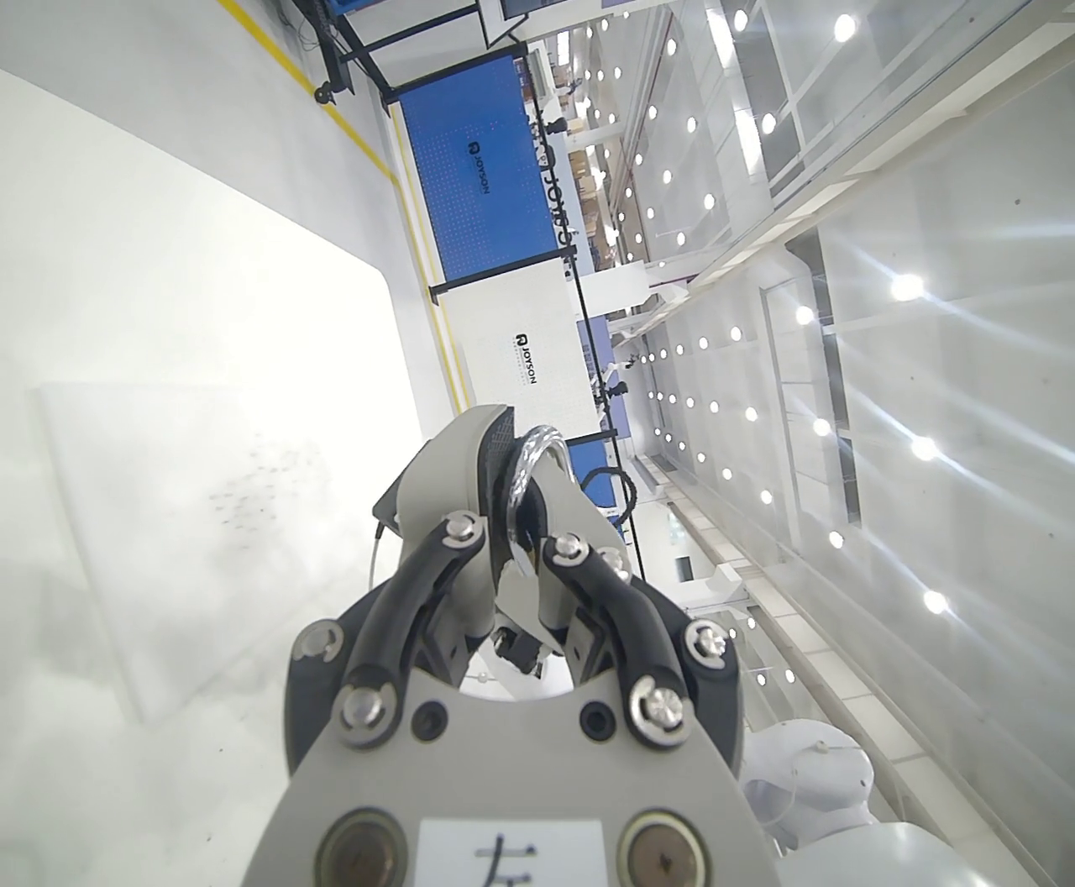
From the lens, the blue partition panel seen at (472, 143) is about 115 inches away.
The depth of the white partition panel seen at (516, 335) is 124 inches.
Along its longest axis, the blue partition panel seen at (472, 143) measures 56 inches.
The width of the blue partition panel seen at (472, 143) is 35 inches.
